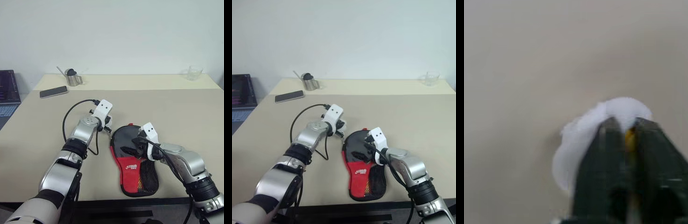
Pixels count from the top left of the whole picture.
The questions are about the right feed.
closer to camera: point column 582, row 142 or point column 683, row 184?
=> point column 683, row 184
closer to camera: point column 670, row 186 or the small charm at column 576, row 146?
=> point column 670, row 186
closer to camera: point column 561, row 163 or point column 682, row 174?
=> point column 682, row 174
